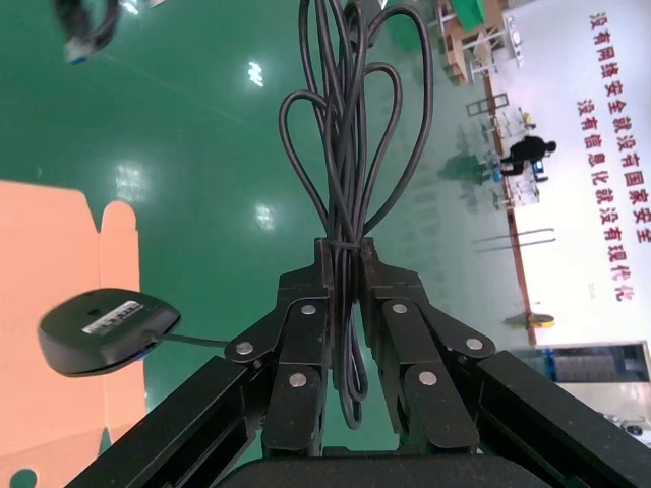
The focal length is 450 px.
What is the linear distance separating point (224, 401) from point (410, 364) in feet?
0.127

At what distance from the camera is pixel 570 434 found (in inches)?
2.97

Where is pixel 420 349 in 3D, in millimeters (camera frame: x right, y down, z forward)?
(21, 23, 97)

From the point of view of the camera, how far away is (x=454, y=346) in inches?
3.91

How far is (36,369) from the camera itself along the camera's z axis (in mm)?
424

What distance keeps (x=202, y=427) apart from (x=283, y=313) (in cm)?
3.7

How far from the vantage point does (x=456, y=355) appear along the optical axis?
0.098 meters

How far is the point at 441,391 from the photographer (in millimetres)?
84

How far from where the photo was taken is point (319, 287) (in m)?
0.126

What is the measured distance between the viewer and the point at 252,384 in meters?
0.097

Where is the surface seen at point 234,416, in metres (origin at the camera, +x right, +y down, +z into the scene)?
(-0.019, 0.036, 0.092)

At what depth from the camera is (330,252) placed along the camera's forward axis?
144 mm

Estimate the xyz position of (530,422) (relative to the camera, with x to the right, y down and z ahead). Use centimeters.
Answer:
(3.9, 3.4, 8.4)

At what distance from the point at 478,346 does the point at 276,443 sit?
51 mm

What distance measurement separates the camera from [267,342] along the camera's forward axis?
0.103m
